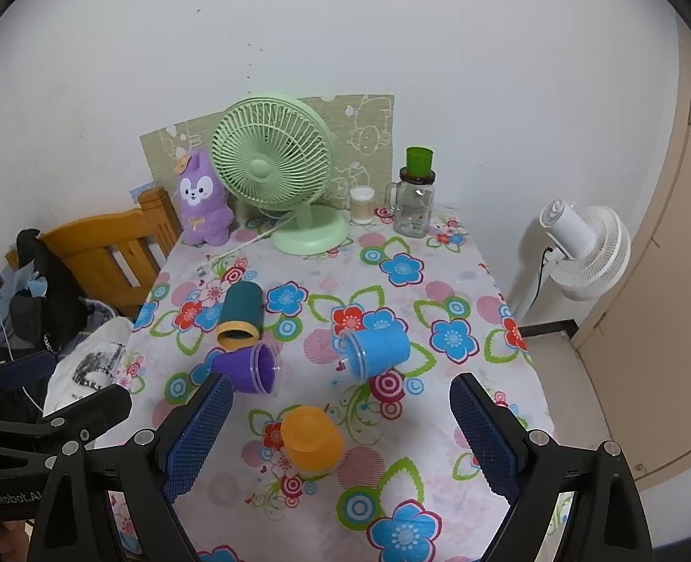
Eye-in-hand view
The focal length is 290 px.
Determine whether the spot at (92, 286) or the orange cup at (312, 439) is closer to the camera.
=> Of the spot at (92, 286) and the orange cup at (312, 439), the camera is closer to the orange cup at (312, 439).
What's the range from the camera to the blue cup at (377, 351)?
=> In this image, the depth of the blue cup at (377, 351) is roughly 35.8 cm.
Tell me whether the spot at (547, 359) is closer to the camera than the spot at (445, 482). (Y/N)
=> N
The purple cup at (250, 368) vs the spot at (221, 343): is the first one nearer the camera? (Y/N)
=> Y
